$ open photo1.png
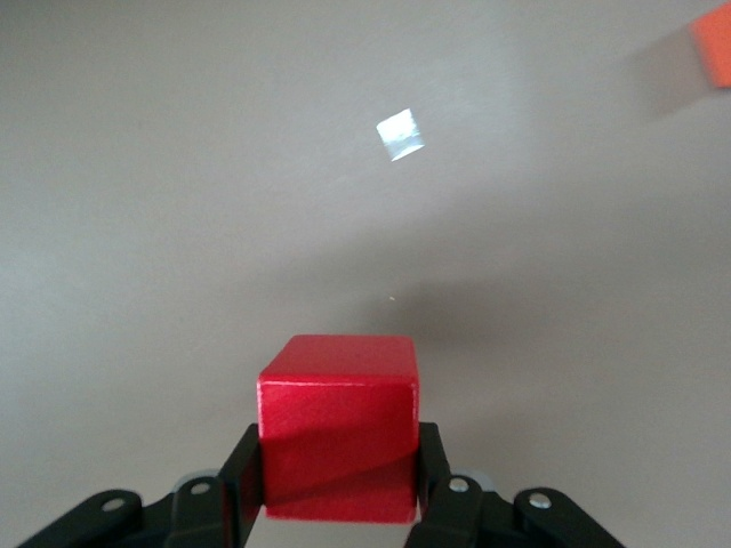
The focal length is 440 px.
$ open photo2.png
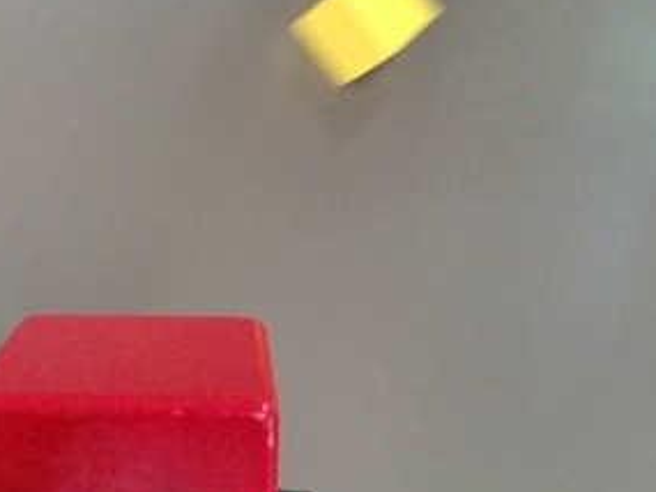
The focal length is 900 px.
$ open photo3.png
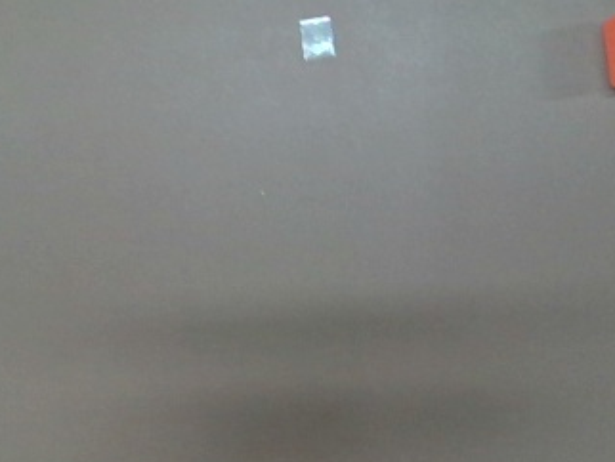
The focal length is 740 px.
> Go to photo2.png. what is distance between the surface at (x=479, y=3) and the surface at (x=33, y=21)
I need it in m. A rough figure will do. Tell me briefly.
That's roughly 0.33 meters.
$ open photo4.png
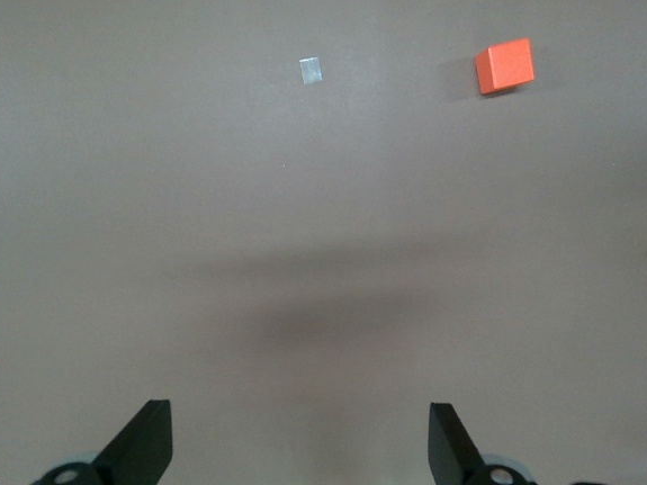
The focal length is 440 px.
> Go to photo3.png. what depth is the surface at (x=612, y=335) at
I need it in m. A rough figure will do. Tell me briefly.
0.59 meters from the camera.
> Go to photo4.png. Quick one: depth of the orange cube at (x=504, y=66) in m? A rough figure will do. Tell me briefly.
0.52 meters or so.
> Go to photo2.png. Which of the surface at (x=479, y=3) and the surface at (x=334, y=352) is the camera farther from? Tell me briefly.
The farther one is the surface at (x=479, y=3).
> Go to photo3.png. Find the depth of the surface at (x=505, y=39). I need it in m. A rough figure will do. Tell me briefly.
About 0.57 meters.
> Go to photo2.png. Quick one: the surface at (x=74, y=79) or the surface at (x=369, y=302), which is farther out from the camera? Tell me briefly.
It would be the surface at (x=369, y=302).
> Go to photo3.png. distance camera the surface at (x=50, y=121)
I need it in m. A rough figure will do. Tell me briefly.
Close to 0.61 meters.
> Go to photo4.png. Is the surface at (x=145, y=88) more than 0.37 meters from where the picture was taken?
Yep.
